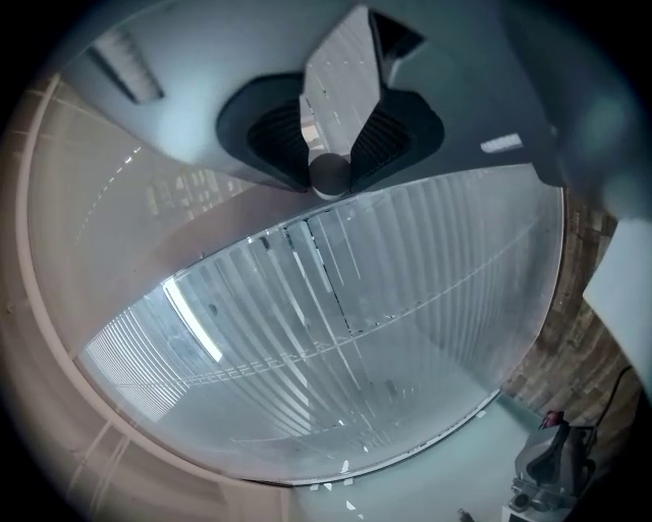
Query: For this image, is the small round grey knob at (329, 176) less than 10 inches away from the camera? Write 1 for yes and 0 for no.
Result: 1
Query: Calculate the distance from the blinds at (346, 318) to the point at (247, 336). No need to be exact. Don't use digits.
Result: five inches
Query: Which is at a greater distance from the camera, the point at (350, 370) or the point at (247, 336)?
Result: the point at (350, 370)
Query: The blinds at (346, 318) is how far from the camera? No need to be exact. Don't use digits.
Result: seven inches
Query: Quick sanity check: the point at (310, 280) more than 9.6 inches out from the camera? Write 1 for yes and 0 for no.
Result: 0
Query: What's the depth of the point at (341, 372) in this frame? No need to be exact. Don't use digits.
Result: seven inches
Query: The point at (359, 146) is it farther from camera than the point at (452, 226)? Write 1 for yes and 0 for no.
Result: 0
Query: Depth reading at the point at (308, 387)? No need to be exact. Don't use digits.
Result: eight inches
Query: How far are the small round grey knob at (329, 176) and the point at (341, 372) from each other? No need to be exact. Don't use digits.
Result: nine inches
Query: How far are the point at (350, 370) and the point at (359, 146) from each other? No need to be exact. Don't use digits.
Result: ten inches
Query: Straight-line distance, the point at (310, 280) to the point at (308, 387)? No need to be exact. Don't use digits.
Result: seven inches
